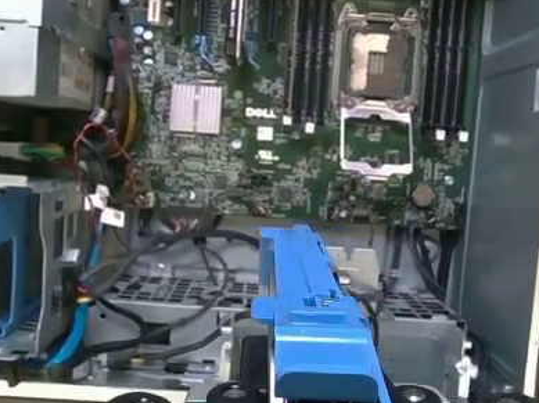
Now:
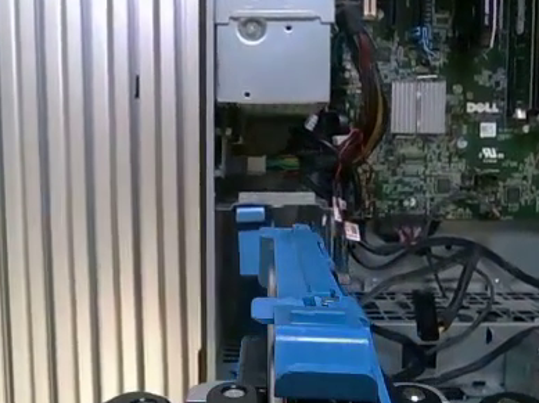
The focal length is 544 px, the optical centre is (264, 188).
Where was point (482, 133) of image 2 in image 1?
[259, 136]
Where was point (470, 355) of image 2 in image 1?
[200, 335]
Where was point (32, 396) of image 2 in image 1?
out of view
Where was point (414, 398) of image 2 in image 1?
on the gripper
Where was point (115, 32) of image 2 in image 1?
out of view
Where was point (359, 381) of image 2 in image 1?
on the gripper
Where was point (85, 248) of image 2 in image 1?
out of view
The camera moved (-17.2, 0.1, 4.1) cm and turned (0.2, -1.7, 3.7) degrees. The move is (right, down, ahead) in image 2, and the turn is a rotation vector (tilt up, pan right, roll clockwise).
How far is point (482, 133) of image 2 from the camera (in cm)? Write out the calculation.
In image 1: (259, 136)
Lens distortion: small
Without the rotation = (259, 136) rotated by (-0.2, 1.7, -3.7) degrees = (272, 138)
Shift in x = 272 - 482 = -210 px
Pixels from centre = 272 - 264 = 8 px
Depth = (focal length * move right - pixels from centre * move ahead) / shift = (544 * (-17.2) - 8 * 4.1) / (-210) = (-9356.8 - 32.8) / (-210) = -9389.6 / (-210) = 44.7 cm
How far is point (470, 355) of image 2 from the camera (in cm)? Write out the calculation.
In image 1: (200, 335)
Lens distortion: small
Without the rotation = (200, 335) rotated by (-0.2, 1.7, -3.7) degrees = (226, 340)
Shift in x = 226 - 470 = -244 px
Pixels from centre = 226 - 264 = -38 px
Depth = (focal length * move right - pixels from centre * move ahead) / shift = (544 * (-17.2) - (-38) * 4.1) / (-244) = (-9356.8 - (-155.8)) / (-244) = -9201 / (-244) = 37.7 cm
